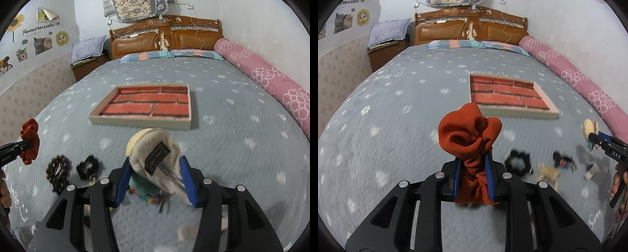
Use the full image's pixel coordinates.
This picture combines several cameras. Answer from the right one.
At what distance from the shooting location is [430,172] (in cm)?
22.0

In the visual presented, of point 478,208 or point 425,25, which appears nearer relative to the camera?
point 478,208

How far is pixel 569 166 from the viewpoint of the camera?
0.776ft

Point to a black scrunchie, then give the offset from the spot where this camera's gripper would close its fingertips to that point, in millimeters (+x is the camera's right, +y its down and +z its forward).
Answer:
(517, 162), offset (103, 55, 121)

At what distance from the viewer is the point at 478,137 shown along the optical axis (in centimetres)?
10.1

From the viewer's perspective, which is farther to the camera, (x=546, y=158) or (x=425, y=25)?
(x=425, y=25)

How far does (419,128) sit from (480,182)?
0.25 m

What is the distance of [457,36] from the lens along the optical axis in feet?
4.46

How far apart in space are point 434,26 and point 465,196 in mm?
1938

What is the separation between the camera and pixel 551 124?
0.36m

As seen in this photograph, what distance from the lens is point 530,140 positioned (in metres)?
0.30

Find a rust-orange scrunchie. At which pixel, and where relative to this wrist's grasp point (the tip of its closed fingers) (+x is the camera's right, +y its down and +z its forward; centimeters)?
(468, 133), offset (-0.4, -2.6, -3.1)

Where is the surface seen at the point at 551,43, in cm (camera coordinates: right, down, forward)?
(100.2, -101.7, 102.4)

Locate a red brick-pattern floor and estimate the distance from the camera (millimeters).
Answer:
(508, 93), 462 millimeters

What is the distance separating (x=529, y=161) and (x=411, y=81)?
578 millimetres

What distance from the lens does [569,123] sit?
37.0cm

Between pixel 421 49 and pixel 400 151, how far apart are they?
4.316 ft

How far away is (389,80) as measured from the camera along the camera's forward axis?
0.51 meters

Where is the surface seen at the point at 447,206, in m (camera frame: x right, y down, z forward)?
(-0.046, 0.151, 0.177)

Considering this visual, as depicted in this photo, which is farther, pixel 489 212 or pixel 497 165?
pixel 489 212
